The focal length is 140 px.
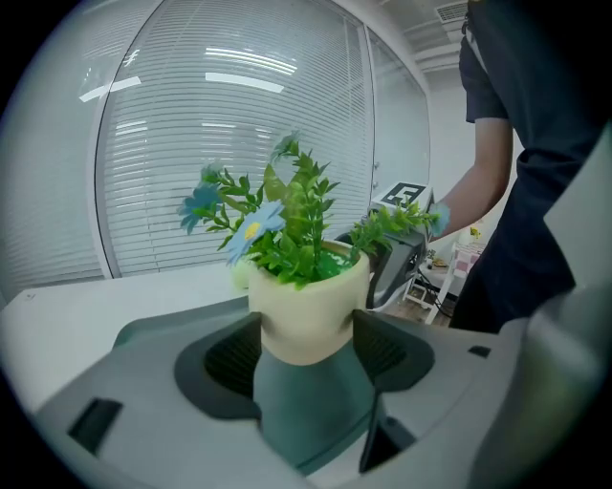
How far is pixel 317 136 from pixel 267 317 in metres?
0.56

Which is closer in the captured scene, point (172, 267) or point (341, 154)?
point (172, 267)

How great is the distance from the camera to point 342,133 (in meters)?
0.47

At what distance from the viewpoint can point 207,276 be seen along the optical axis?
0.32m

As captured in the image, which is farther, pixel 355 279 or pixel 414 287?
pixel 414 287

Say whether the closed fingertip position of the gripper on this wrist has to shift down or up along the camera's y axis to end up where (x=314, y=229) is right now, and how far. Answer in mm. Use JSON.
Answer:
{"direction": "up", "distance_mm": 64}

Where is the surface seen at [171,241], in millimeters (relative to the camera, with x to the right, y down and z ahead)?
(-396, -12, 336)

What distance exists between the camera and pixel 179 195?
31.3 cm

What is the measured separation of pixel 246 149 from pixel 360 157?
46.6cm

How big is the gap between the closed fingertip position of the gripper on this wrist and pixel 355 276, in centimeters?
4.3

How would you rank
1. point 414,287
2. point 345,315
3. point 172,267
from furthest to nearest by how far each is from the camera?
point 414,287
point 172,267
point 345,315

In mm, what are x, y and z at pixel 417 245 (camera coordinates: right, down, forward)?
(133, 1, 145)

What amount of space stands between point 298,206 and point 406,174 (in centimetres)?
105.0

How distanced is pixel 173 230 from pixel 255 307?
16.88 inches

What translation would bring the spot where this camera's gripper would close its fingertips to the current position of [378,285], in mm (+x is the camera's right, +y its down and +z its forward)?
(61, -16, 14)

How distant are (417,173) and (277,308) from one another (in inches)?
51.14

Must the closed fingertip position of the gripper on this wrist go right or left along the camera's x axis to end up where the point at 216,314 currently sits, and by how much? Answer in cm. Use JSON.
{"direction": "left", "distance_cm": 14.6}

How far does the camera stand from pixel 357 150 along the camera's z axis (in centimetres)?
53.0

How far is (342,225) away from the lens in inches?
23.63

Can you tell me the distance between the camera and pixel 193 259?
37.5 cm

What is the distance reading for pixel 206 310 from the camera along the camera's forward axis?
0.19m

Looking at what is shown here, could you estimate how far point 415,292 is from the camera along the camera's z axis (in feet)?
4.09

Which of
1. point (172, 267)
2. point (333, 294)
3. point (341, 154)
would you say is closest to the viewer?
point (333, 294)

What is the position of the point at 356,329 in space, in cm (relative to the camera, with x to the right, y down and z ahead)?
(3.4, 5.5, 8.4)

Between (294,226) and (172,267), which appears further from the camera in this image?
(172,267)

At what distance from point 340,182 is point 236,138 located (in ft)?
1.30

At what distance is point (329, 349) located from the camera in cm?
9.6
